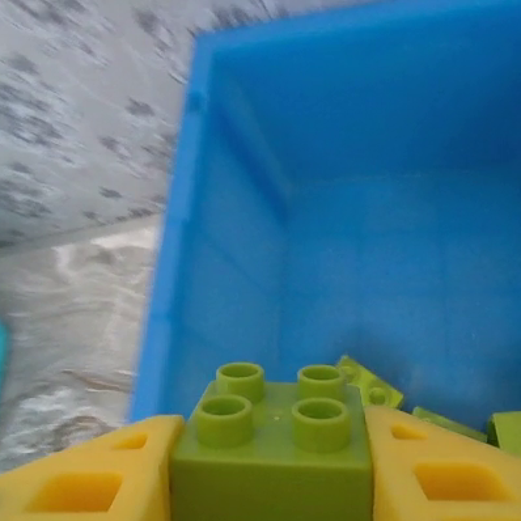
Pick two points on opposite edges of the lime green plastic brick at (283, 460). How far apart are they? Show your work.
Real size ≈ 3.0 cm
Edges: (170, 460), (371, 460)
Size in pixels = 371 - 170 = 201 px
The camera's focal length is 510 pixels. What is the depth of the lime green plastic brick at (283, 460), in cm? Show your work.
Distance from the camera = focal length × real size / size in pixels = 510 × 3.0 / 201 = 7.6 cm
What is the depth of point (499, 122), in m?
0.23
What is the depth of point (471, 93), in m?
0.22
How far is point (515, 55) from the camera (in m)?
0.20
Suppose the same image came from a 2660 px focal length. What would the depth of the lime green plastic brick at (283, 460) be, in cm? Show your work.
Distance from the camera = focal length × real size / size in pixels = 2660 × 3.0 / 201 = 39.7 cm
